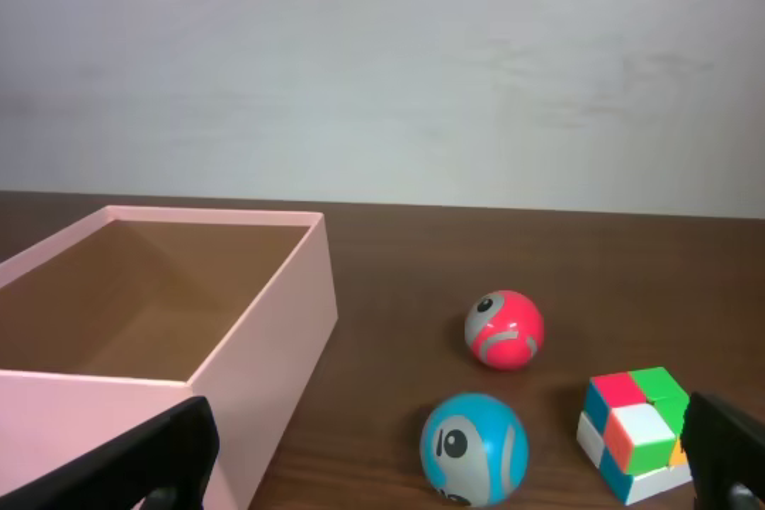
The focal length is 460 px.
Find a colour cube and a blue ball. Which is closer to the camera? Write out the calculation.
Colour cube: at (635, 404), depth: about 25.9 cm
Blue ball: at (475, 438), depth: about 23.4 cm
Depths: 23.4 < 25.9
Closer to the camera: blue ball
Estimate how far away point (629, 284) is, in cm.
46.2
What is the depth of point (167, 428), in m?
0.083
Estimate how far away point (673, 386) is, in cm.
27.1
